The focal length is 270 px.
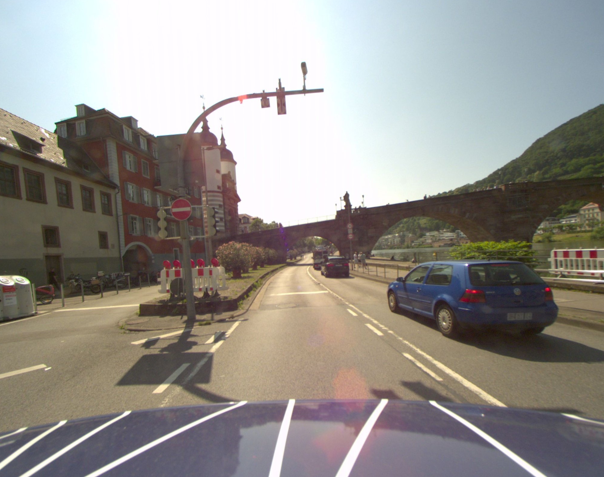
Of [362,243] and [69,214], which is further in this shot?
[362,243]

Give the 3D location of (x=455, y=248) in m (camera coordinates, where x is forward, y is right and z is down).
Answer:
(17.76, 9.71, 0.72)

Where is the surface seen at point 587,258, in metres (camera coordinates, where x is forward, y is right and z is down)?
(8.75, 8.79, 0.67)

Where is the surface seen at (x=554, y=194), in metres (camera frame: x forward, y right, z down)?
(48.85, 42.80, -7.16)

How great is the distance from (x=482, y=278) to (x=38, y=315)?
48.8ft

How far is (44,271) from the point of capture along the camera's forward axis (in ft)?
63.6

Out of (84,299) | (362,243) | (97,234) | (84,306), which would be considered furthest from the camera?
(362,243)

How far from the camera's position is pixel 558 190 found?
160 ft

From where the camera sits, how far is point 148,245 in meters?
32.7

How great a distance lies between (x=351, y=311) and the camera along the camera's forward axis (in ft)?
28.6

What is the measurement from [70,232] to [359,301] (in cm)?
2455

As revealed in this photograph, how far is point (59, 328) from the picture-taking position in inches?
307

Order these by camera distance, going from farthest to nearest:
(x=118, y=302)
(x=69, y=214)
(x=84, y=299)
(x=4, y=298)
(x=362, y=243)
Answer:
1. (x=362, y=243)
2. (x=69, y=214)
3. (x=84, y=299)
4. (x=118, y=302)
5. (x=4, y=298)

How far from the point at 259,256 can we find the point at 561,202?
171 ft

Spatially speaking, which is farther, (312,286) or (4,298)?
(312,286)

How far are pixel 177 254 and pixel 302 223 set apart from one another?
23.3 m

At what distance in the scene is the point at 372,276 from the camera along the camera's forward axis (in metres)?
20.8

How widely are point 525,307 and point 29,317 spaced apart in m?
14.2

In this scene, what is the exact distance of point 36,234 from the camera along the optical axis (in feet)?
63.3

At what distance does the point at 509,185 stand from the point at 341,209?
28.1 m

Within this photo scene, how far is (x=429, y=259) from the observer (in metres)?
18.8

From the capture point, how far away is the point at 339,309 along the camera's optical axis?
919cm

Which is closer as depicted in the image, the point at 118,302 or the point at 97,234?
the point at 118,302
